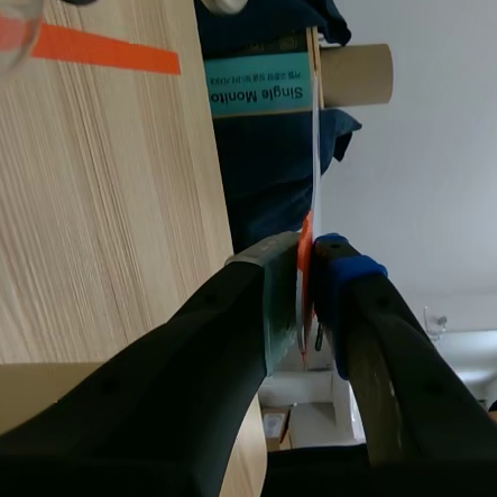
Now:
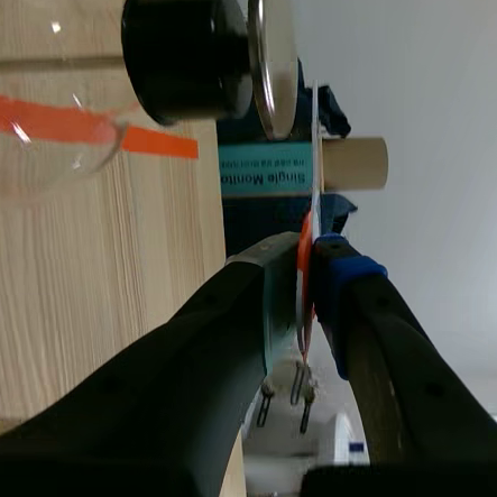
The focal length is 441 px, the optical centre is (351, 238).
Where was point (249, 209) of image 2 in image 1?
[244, 129]
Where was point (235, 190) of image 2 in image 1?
[226, 109]
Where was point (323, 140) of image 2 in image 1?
[321, 52]
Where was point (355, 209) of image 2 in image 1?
[359, 126]
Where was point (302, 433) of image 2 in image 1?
[317, 350]
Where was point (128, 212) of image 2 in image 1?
[100, 135]
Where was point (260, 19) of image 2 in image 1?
out of view
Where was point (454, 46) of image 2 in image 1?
out of view
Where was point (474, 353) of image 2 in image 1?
[483, 272]
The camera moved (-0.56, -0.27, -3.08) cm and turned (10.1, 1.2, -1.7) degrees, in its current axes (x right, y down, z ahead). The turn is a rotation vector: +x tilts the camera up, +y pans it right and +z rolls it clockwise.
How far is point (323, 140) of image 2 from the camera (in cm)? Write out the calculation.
Same point in image 1: (321, 52)
Lens distortion: small
Without the rotation = (321, 52) rotated by (-10.1, -1.2, 1.7) degrees = (318, 137)
Disparity in x = 318 - 323 = -5 px, too small to triangulate
Depth ≈ 63.9 cm
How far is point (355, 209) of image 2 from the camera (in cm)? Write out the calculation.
Same point in image 1: (359, 126)
Lens distortion: small
Without the rotation = (359, 126) rotated by (-10.1, -1.2, 1.7) degrees = (352, 206)
Disparity in x = 352 - 355 = -3 px, too small to triangulate
Depth ≈ 75.6 cm
